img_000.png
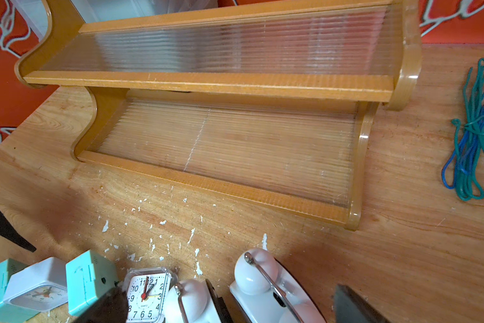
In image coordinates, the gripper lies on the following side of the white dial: right.
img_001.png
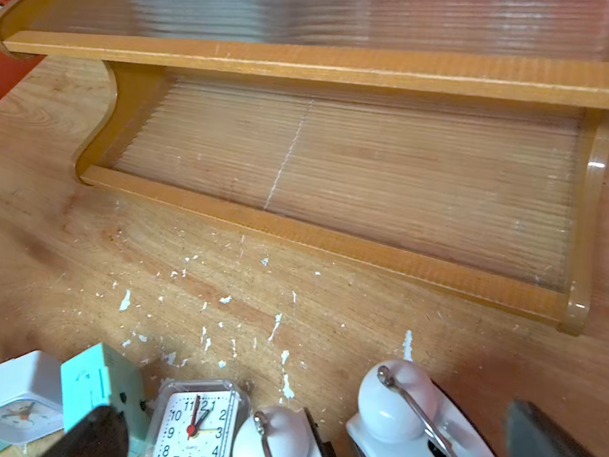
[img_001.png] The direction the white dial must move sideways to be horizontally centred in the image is right.
